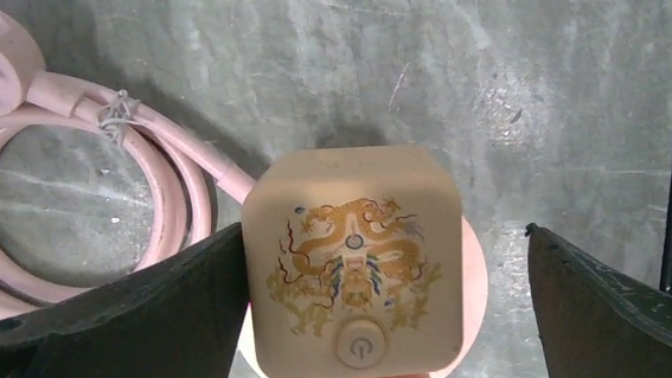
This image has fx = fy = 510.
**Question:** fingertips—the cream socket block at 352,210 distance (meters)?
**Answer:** About 0.025 m straight-line.

